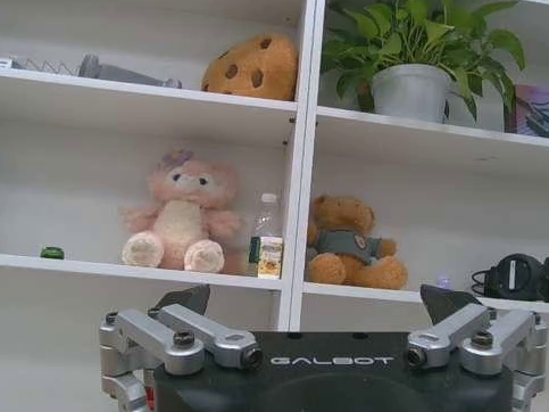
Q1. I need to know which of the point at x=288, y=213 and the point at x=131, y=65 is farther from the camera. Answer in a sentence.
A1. Between the point at x=131, y=65 and the point at x=288, y=213, the one that lies farther from the camera is the point at x=131, y=65.

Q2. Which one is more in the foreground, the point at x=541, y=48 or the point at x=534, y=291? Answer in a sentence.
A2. Comparing the point at x=541, y=48 with the point at x=534, y=291, the nearer to the camera is the point at x=534, y=291.

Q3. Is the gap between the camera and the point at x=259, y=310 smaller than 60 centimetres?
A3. No

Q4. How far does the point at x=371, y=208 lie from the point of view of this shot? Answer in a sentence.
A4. From the viewpoint of this photo, the point at x=371, y=208 is 106.8 centimetres away.

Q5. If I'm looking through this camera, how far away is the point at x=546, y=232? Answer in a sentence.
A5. Along the camera's viewing axis, the point at x=546, y=232 is 112.3 centimetres out.

